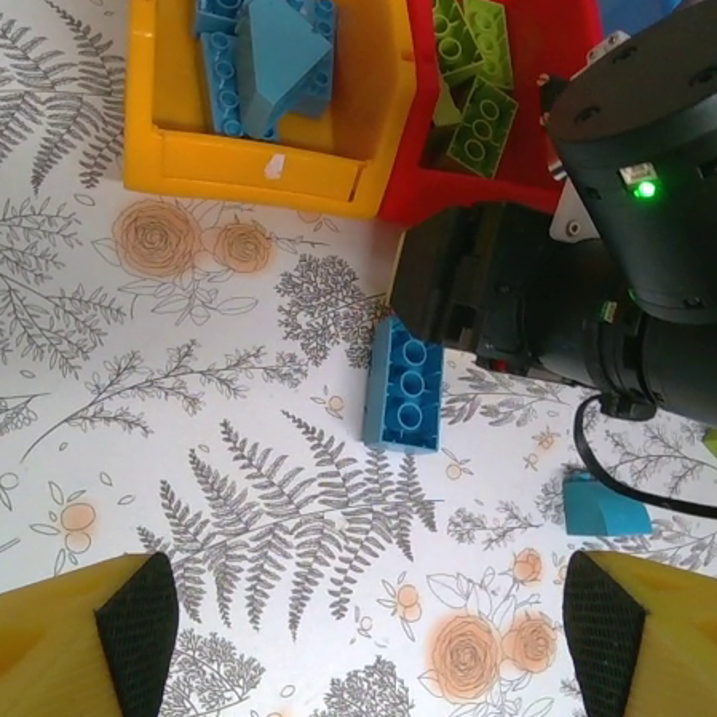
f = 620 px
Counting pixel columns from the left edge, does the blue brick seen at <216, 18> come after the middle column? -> No
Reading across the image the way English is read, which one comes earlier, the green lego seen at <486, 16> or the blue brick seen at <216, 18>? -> The blue brick
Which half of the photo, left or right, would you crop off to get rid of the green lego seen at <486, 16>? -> Right
